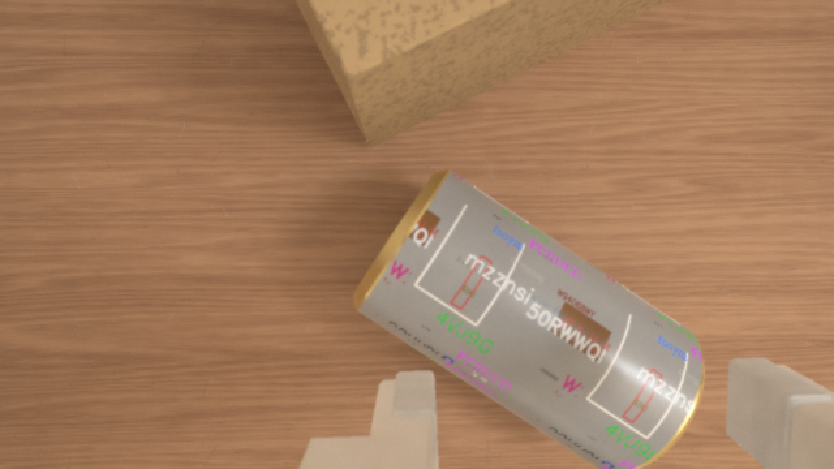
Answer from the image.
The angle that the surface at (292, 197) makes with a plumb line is 90°.
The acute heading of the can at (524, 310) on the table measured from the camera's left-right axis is 34°.
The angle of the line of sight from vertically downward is 2°.
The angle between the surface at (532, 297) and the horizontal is 14°.
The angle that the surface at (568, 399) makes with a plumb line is 64°.
